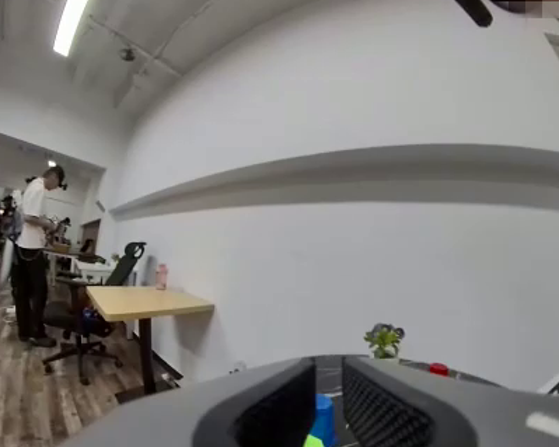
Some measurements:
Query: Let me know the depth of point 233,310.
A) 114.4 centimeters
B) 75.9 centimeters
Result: A
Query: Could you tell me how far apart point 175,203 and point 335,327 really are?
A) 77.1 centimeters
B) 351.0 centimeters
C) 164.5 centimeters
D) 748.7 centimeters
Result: C
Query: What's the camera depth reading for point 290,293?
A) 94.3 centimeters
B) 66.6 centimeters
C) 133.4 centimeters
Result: A
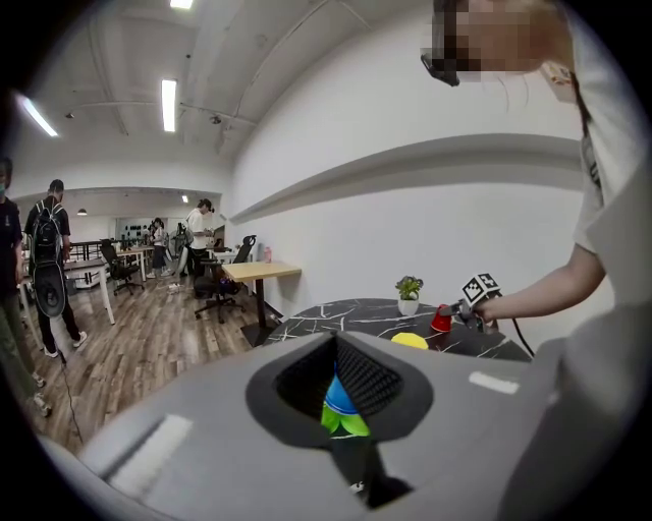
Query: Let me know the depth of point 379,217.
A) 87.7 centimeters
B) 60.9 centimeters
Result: A
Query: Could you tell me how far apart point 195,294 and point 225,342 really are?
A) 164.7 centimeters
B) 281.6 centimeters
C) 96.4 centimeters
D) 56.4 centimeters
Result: A
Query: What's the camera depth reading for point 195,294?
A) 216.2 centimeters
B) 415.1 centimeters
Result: A
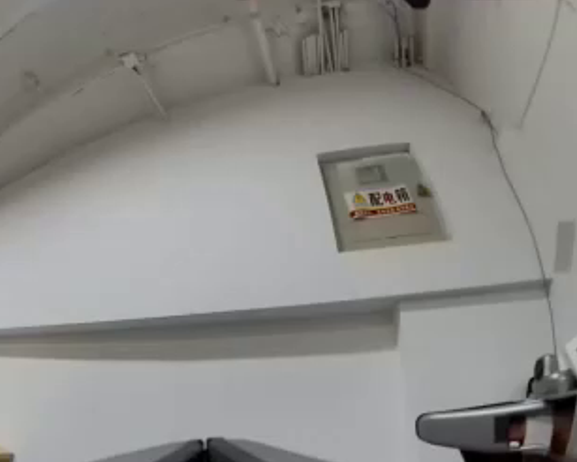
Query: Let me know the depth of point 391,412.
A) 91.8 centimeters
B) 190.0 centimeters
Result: A
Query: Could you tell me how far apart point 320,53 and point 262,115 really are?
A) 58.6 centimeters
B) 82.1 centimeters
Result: A
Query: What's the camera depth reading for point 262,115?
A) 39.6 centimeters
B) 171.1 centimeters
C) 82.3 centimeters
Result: B
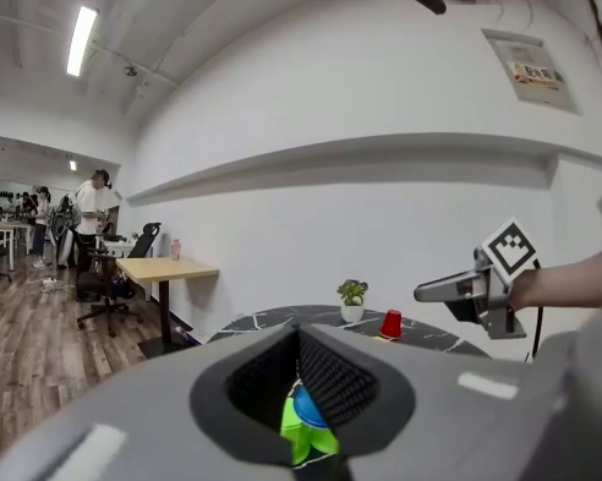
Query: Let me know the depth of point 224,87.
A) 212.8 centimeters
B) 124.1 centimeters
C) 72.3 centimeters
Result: B
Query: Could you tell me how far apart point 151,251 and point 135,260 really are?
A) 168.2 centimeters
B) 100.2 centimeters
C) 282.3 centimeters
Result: B
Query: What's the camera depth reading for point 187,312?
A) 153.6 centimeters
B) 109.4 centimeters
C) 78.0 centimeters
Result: A
